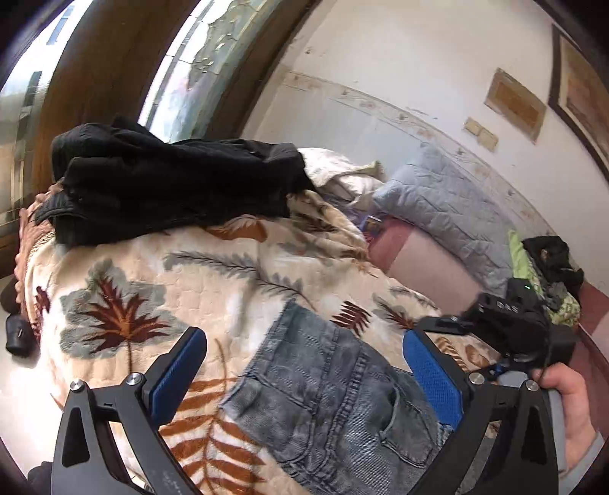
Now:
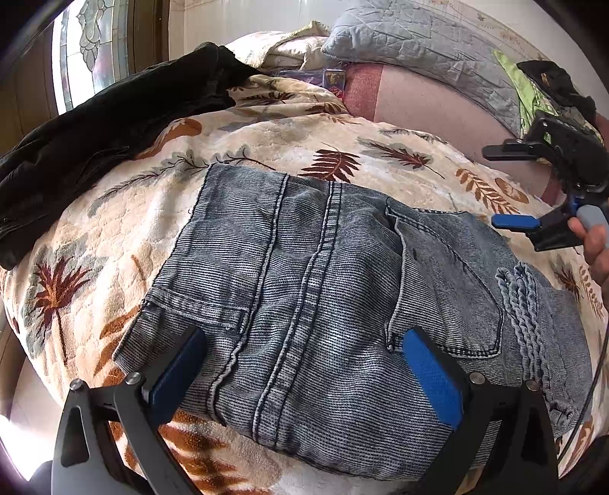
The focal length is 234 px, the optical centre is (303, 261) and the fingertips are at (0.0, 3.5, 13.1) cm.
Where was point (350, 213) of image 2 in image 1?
[369, 370]
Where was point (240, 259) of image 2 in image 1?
[309, 376]
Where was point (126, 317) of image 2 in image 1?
[206, 383]
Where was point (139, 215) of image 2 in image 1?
[216, 303]
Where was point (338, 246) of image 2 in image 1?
[361, 389]
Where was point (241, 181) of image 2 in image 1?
[310, 322]
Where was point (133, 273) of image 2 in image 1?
[216, 354]
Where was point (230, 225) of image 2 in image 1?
[302, 351]
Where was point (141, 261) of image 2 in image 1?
[223, 347]
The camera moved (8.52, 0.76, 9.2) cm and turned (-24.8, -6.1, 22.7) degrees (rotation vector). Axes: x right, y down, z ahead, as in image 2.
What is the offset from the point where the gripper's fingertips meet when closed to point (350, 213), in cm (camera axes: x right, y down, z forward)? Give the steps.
Match in image 1: (369, 370)
Lens distortion: too large to triangulate
Depth by eye ≈ 14.1 cm
Right of the camera = (x - centre x) · depth / focal length = (350 - 303) · 14.1 / 234 = 2.8 cm
Down from the camera = (y - centre y) · depth / focal length = (213 - 261) · 14.1 / 234 = -2.9 cm
From the fingertips = (right, down, depth) - fingertips = (2.8, -2.9, 14.1) - (0.0, 3.5, 13.1) = (2.8, -6.4, 1.0) cm
Between the fingers? no
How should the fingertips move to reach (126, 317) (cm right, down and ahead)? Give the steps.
Match in image 1: (206, 383)
Lens distortion: too large to triangulate
Depth by eye ≈ 11.9 cm
Right of the camera ≈ -11.8 cm
Down from the camera ≈ 3.7 cm
From the fingertips = (right, down, depth) - fingertips = (-11.8, 3.7, 11.9) - (0.0, 3.5, 13.1) = (-11.8, 0.2, -1.2) cm
Between the fingers? no
